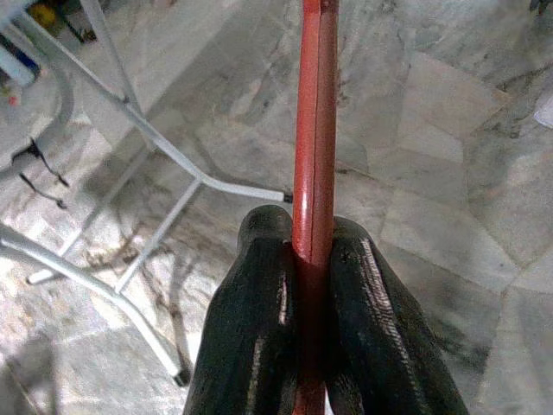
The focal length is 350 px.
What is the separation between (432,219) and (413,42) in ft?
2.085

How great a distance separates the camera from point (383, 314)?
0.058 metres

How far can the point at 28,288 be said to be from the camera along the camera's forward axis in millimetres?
1007

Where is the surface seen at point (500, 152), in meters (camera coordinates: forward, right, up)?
(0.872, 0.548, 0.134)

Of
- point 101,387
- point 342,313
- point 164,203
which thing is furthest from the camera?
point 164,203

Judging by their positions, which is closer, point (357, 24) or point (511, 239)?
point (511, 239)

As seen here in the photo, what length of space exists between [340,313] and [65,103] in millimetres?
761

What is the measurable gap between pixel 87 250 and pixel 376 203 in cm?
82.5

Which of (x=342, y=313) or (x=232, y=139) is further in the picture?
(x=232, y=139)

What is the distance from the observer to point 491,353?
67.8 centimetres

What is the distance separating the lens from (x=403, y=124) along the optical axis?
3.192 ft

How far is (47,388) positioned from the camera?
0.843 meters

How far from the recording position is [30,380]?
865 millimetres

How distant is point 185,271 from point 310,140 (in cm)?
87.9

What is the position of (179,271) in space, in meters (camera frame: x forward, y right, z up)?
(0.901, -0.258, -0.165)

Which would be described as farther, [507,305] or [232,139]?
[232,139]

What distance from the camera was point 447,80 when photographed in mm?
1015

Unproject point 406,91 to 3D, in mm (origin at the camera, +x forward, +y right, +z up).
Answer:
(1029, 370, 338)

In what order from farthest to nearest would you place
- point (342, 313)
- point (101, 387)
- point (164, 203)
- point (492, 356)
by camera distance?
1. point (164, 203)
2. point (101, 387)
3. point (492, 356)
4. point (342, 313)

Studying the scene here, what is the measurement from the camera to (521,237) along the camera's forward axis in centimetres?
77.1

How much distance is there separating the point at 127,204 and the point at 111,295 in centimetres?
39.3

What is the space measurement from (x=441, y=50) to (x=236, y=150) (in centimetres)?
70.4

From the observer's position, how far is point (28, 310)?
96.8cm
